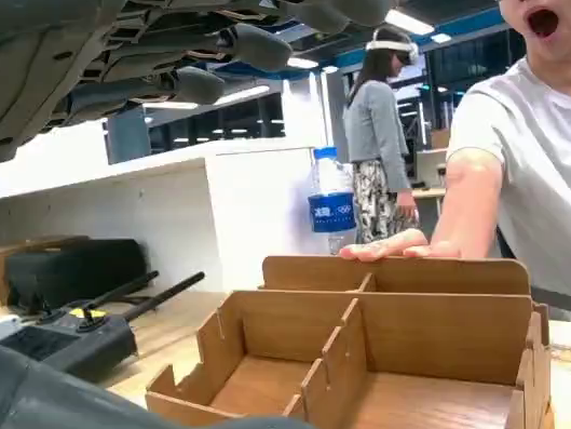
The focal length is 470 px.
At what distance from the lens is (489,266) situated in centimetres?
27.1

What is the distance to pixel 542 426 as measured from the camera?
0.237 meters

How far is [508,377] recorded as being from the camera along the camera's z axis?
0.258m

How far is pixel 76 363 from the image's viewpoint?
0.475 metres

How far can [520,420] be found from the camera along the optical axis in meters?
0.197

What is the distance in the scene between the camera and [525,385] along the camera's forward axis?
20.1 cm
